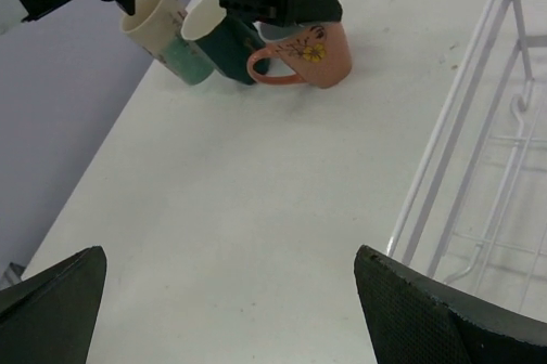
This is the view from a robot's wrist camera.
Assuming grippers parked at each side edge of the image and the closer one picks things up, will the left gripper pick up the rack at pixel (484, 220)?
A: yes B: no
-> B: no
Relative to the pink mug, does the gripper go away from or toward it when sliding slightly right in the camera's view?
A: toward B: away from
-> A: toward
